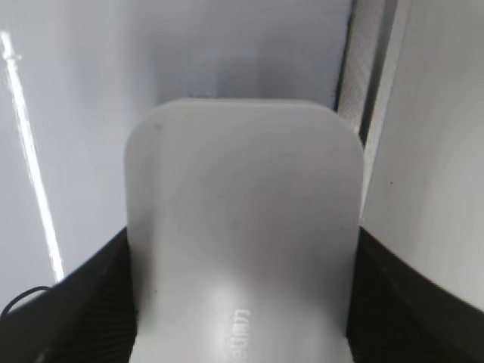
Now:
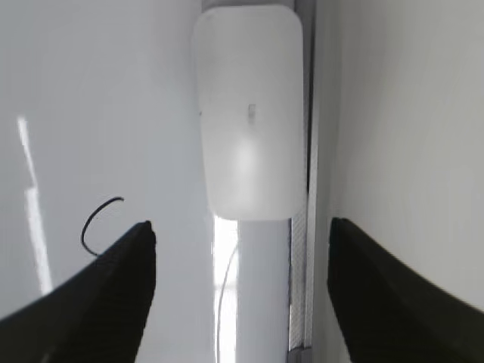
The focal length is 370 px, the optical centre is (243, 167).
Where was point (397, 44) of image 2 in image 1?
out of view
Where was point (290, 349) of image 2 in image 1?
out of view
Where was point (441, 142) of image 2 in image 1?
out of view
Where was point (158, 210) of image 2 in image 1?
hidden
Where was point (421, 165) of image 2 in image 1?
out of view
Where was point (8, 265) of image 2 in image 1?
out of view
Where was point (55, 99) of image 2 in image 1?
out of view
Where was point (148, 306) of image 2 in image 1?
on the gripper
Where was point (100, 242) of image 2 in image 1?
hidden
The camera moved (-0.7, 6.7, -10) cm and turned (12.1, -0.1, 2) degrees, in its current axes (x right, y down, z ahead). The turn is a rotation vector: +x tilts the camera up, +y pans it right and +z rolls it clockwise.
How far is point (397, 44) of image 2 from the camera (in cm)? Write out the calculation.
In image 1: out of view, so can't triangulate
Depth ≈ 23.8 cm
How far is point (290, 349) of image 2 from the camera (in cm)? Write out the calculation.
In image 1: out of view, so can't triangulate
Depth ≈ 27.6 cm
